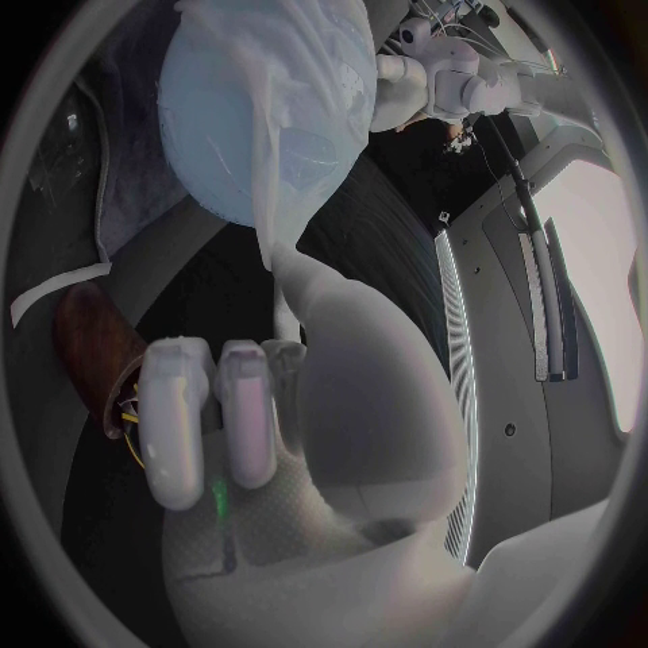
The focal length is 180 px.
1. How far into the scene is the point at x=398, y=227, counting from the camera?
5.6 feet
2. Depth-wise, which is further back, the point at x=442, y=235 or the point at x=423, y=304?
the point at x=442, y=235
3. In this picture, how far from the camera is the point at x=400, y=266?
4.7 feet
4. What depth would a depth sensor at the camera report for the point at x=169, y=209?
0.6 feet
